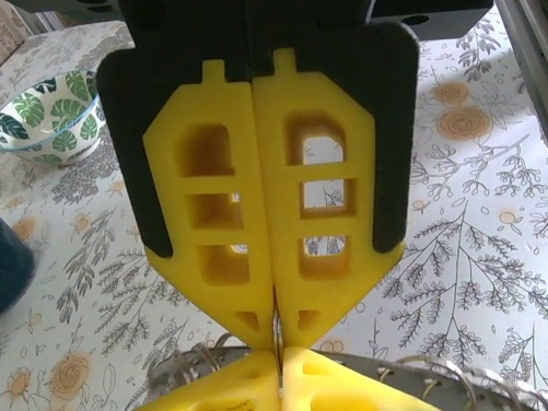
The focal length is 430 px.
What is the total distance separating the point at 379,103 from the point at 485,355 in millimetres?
200

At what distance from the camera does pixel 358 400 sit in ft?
0.230

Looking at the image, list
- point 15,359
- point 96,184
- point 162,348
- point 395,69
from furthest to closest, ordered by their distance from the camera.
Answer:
point 96,184 → point 15,359 → point 162,348 → point 395,69

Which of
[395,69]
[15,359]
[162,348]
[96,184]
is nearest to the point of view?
[395,69]

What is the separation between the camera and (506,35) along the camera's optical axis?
1.278ft

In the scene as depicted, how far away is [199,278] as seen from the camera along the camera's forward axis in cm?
8.5

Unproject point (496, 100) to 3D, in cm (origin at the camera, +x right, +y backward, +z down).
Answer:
(17.7, -33.8, -8.4)

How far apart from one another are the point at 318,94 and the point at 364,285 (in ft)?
0.123

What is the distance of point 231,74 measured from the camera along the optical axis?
0.068 m

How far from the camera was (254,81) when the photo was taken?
6.8 cm

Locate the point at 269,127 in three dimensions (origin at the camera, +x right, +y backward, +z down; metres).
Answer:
(-0.001, -0.071, -0.013)

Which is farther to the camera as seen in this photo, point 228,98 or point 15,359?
point 15,359

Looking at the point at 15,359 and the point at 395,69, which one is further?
the point at 15,359

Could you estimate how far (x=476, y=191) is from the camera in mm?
286

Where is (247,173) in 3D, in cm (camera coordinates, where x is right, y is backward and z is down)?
(-0.5, -7.5, -0.6)

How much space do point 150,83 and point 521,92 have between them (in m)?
0.351

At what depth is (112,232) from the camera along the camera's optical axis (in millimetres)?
354

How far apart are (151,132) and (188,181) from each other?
0.035 feet

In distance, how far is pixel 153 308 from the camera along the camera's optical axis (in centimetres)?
29.2

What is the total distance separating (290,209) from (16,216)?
1.344 feet

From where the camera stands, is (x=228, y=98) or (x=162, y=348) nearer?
(x=228, y=98)

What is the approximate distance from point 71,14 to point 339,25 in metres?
0.059

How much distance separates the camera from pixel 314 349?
0.243m
